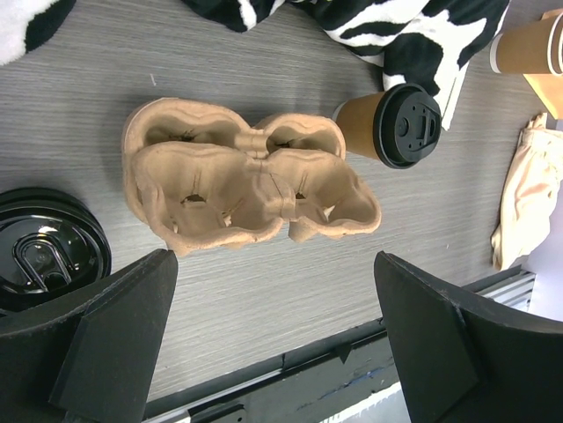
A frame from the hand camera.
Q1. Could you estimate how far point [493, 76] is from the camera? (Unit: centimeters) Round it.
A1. Approx. 59 centimeters

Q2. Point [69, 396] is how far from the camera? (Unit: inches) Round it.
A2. Approx. 3 inches

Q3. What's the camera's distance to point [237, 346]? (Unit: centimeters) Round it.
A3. Approx. 42 centimeters

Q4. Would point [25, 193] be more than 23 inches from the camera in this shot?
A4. No

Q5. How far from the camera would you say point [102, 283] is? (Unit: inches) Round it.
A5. Approx. 4 inches

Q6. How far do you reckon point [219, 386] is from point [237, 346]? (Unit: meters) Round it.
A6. Approx. 0.06 meters

